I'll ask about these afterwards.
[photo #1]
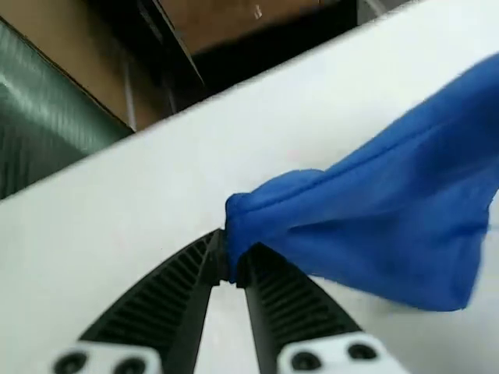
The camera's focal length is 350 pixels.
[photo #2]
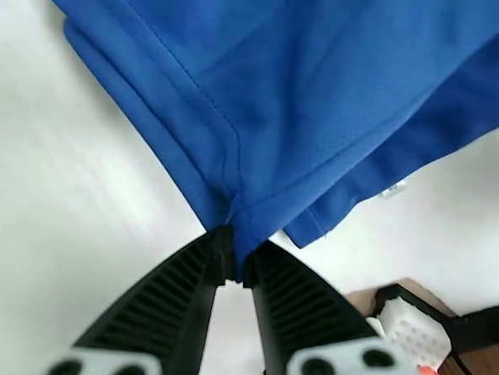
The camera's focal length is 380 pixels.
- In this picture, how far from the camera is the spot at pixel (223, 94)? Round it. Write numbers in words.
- sixteen centimetres
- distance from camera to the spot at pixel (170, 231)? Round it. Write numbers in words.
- twenty-one centimetres
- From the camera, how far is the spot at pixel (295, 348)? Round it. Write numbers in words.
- eight centimetres
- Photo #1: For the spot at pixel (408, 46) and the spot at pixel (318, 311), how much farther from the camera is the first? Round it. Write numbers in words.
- thirty-five centimetres
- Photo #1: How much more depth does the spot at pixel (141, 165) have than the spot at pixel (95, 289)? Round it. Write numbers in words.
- seven centimetres
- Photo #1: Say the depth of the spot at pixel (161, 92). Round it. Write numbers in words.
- two hundred one centimetres
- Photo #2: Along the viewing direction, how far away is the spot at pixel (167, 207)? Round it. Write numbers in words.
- twenty centimetres
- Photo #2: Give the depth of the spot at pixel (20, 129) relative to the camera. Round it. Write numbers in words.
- eighteen centimetres
